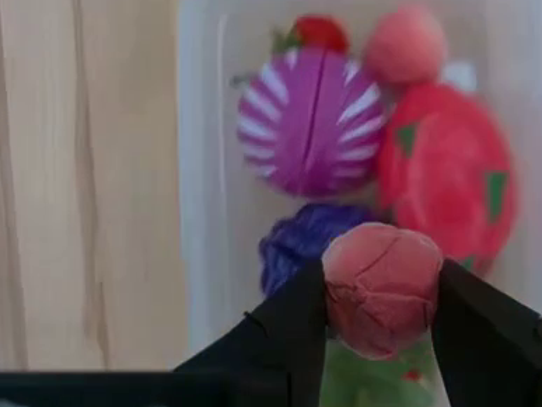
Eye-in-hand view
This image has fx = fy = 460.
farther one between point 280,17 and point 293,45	point 280,17
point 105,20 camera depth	22.7 cm
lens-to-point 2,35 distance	24.7 cm
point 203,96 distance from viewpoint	21.2 cm
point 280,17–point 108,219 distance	12.5 cm
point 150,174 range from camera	22.2 cm
